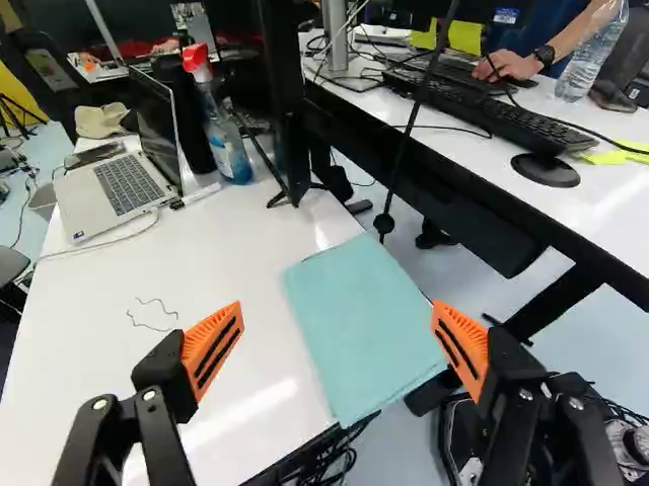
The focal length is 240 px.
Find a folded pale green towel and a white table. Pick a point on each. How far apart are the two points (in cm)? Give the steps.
Folded pale green towel: at (364, 326), depth ≈ 34.3 cm
White table: at (238, 273), depth ≈ 42.0 cm
Difference across the image ≈ 21.9 cm
Depth difference = 42.0 - 34.3 = 7.7 cm
Distance = √(difference across the image² + depth difference²) = √(21.9² + 7.7²) = 23.2 cm
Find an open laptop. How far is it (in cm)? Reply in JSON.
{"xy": [120, 188], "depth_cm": 56.7}
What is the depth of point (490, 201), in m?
0.344
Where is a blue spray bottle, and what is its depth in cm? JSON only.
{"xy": [226, 136], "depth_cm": 52.5}
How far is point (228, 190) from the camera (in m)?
0.585
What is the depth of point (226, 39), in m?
0.458
